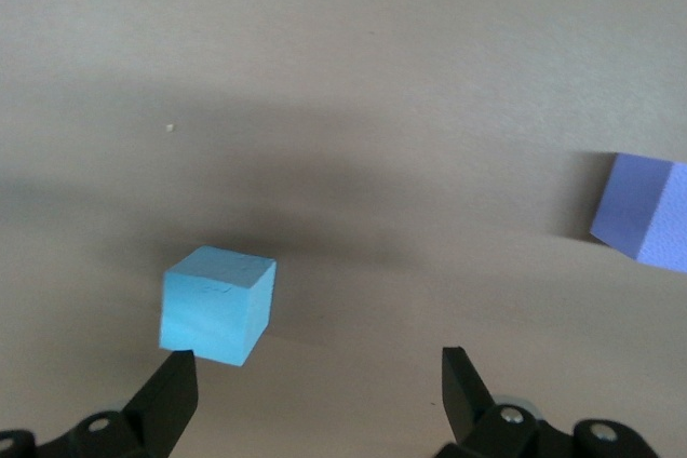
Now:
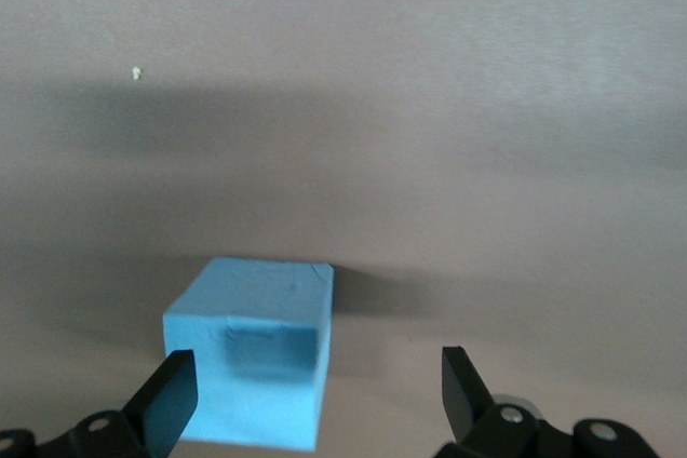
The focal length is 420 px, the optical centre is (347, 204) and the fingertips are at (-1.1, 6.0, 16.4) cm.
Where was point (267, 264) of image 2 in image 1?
[235, 254]
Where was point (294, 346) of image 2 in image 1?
[238, 299]
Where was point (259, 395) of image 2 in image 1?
[212, 326]
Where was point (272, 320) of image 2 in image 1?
[229, 284]
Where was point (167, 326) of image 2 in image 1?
[166, 278]
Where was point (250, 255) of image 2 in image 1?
[225, 247]
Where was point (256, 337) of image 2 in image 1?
[217, 291]
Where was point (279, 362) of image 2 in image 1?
[227, 307]
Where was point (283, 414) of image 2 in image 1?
[224, 339]
